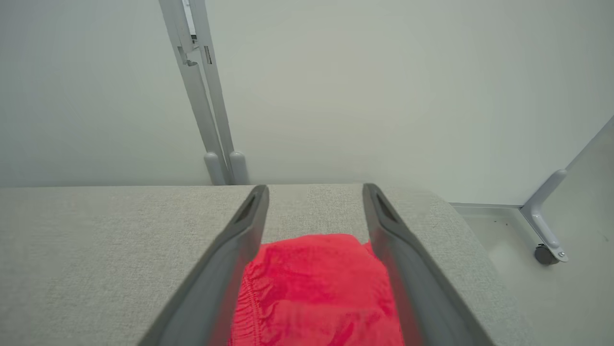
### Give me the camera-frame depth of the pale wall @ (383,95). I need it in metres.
0.569 m.

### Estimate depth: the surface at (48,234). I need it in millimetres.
304 mm.

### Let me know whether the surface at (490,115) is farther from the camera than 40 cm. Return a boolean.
True

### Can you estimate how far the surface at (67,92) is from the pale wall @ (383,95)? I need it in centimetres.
72.0 cm.

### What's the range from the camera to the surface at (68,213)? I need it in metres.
0.337 m.

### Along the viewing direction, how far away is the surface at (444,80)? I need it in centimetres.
55.7 cm.

